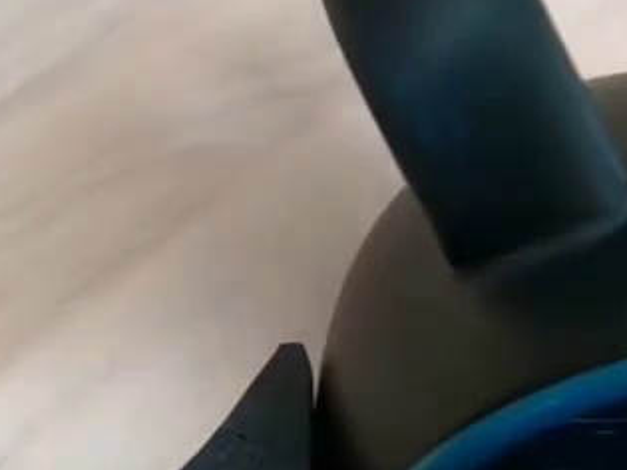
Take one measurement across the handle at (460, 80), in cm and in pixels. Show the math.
Real size ≈ 2.0 cm
Edge pixels: (377, 122), (557, 32)
Size in the image = √((557 − 377)² + (122 − 32)²) = 201 px
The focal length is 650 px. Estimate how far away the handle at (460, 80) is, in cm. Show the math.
Depth = focal length × real size ÷ size in the image = 650 × 2.0 ÷ 201 = 6.5 cm
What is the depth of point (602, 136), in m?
0.07
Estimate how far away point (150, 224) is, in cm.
15.1
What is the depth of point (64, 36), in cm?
13.7
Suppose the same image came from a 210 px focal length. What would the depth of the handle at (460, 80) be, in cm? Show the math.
Depth = focal length × real size ÷ size in the image = 210 × 2.0 ÷ 201 = 2.1 cm
